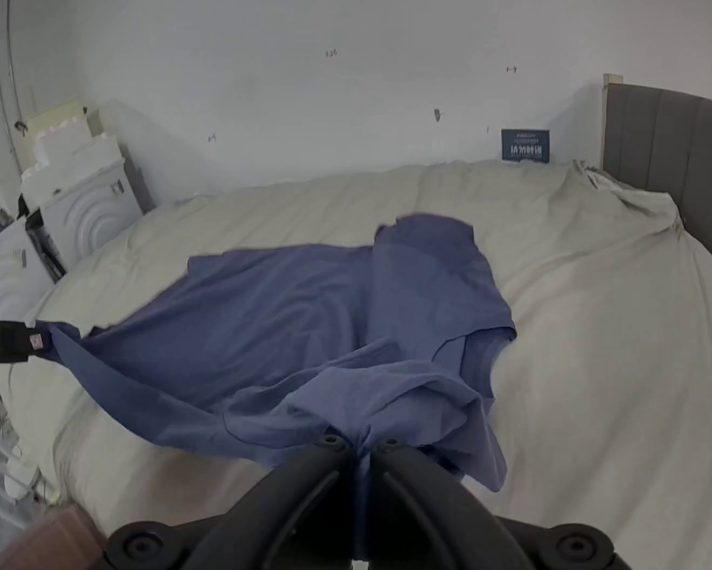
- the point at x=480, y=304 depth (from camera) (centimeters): 33.9
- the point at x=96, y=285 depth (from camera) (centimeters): 72.4
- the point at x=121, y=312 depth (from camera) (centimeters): 55.4
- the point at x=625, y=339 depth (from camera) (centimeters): 26.6
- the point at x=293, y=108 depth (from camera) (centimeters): 105.2
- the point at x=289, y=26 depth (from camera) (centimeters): 85.4
